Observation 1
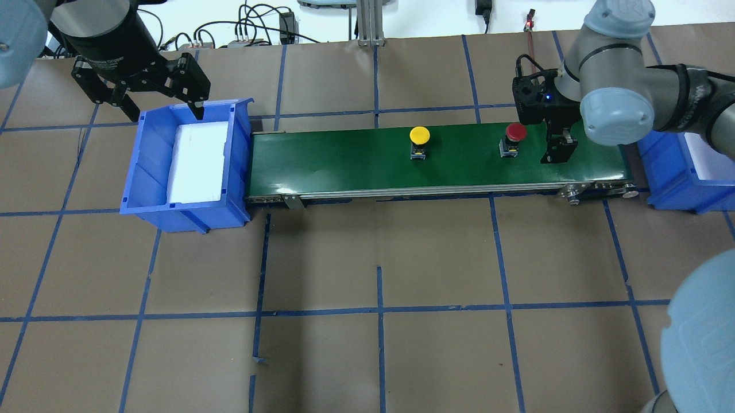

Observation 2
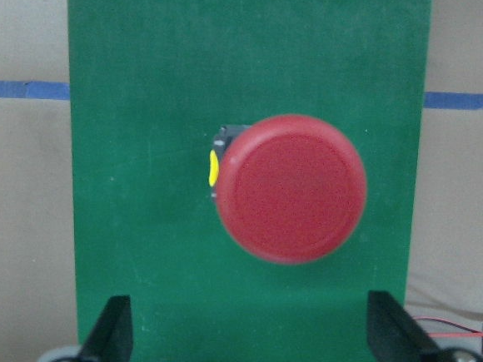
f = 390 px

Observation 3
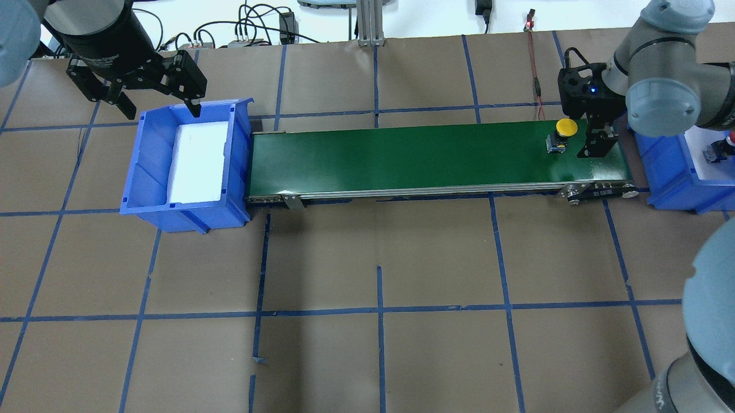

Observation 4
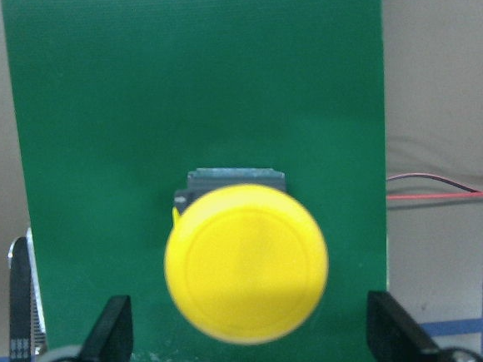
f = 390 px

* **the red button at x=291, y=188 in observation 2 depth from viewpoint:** 13.8 centimeters
